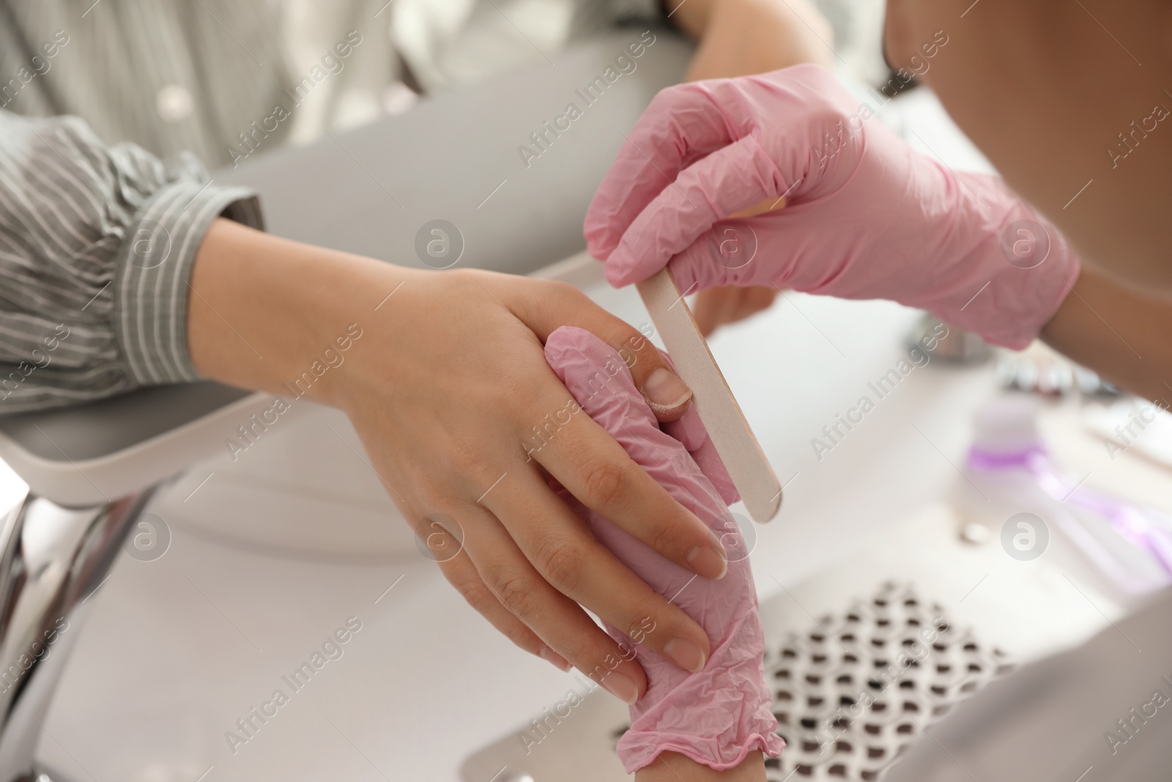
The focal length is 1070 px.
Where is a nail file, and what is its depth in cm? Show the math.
Location: (713, 398)
Edge pixels: (652, 278), (771, 517)
Apparent size = sqrt((771 - 652)^2 + (517 - 278)^2) = 267 px
Physical size ≈ 8.3 cm
Depth = focal length * physical size / apparent size = 1070 * 8.3 / 267 = 33.3 cm
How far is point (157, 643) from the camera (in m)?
0.566
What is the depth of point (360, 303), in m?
0.397
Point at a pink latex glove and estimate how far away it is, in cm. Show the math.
Location: (824, 212)
Edge pixels: (617, 160), (1077, 272)
Apparent size = sqrt((1077 - 617)^2 + (272 - 160)^2) = 473 px
Physical size ≈ 17.5 cm
Depth = focal length * physical size / apparent size = 1070 * 17.5 / 473 = 39.6 cm
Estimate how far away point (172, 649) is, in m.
0.559
